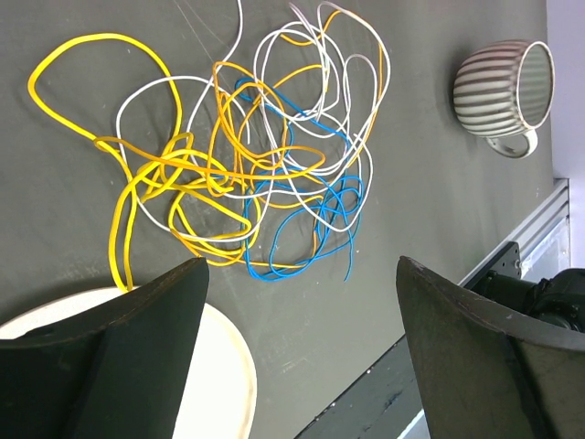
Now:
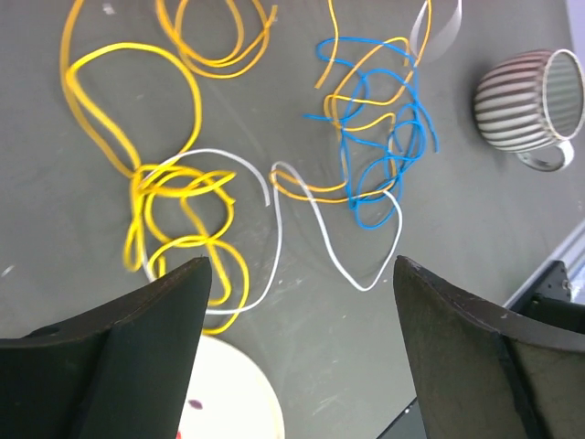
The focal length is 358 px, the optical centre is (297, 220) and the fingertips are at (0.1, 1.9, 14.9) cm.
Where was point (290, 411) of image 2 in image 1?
[262, 368]
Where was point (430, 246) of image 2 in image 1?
[402, 219]
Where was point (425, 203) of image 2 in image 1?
[401, 180]
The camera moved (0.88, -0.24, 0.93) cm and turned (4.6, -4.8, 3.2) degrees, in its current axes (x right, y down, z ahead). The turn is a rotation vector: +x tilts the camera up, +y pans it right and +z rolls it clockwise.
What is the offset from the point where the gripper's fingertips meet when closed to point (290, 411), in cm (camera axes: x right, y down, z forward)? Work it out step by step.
Same point in image 1: (262, 368)
Lens distortion: small
With the camera's turn undone = (262, 368) rotated by (-4.6, 4.8, -3.2) degrees = (301, 403)
Parallax in x = 301 − 290 = 11 px
Pixels from centre = 301 − 297 = 4 px
Depth = (focal length × move right − pixels from centre × move ahead) ÷ parallax = (358 × 0.88 − 4 × 0.93) ÷ 11 = (315.04 − 3.72) ÷ 11 = 311.32 ÷ 11 = 28.3 cm
Right of the camera = (x − centre x) × depth ÷ focal length = (290 − 297) × 28.3 ÷ 358 = -0.6 cm
Down from the camera = (y − centre y) × depth ÷ focal length = (411 − 220) × 28.3 ÷ 358 = 15.1 cm
From the fingertips = (right, down, depth) − fingertips = (-0.6, 15.1, 28.3) − (0.1, 1.9, 14.9) = (-0.7, 13.2, 13.4) cm
Between the fingers? no
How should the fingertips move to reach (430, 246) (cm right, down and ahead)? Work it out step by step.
Same point in image 1: (402, 219)
Lens distortion: small
With the camera's turn undone = (402, 219) rotated by (-4.6, 4.8, -3.2) degrees = (436, 241)
Parallax in x = 436 − 430 = 6 px, too small to triangulate
Estimated depth ≈ 36.7 cm
Right of the camera ≈ 13.8 cm
Down from the camera ≈ 2.7 cm
From the fingertips = (right, down, depth) − fingertips = (13.8, 2.7, 36.7) − (0.1, 1.9, 14.9) = (13.7, 0.8, 21.8) cm
Between the fingers? no
